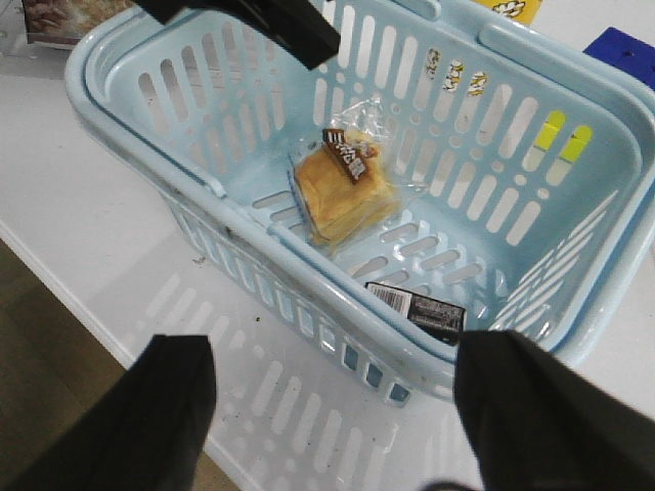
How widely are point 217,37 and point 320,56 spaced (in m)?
0.143

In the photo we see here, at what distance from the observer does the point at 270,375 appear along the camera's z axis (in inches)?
15.10

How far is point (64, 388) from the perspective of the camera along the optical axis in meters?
1.153

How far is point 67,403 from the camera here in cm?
113.5

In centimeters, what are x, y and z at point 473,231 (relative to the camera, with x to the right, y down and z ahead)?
(13.1, -0.2, 44.2)

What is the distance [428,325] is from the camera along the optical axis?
1.131 feet

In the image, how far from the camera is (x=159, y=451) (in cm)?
7.6

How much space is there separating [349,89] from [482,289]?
204 millimetres

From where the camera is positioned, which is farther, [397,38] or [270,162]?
[270,162]

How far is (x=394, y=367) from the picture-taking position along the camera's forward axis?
21.2 centimetres

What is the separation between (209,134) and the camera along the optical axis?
409 millimetres

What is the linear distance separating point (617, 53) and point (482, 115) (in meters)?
0.210

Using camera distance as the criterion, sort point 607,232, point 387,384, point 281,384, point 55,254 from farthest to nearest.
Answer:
point 55,254 → point 281,384 → point 387,384 → point 607,232

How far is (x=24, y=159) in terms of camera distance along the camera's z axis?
48.7cm

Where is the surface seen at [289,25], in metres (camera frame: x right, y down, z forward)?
(-0.017, -0.100, 0.244)

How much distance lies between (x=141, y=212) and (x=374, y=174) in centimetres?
21.8

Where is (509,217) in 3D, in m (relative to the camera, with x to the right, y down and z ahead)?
(0.149, -0.013, 0.407)

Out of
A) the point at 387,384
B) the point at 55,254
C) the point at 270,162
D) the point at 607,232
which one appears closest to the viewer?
the point at 607,232

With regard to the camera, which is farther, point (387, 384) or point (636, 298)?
point (636, 298)

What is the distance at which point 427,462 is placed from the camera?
35.5 centimetres

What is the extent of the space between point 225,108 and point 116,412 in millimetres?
354

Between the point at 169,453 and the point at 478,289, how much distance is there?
379mm

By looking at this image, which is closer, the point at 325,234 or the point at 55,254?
the point at 325,234
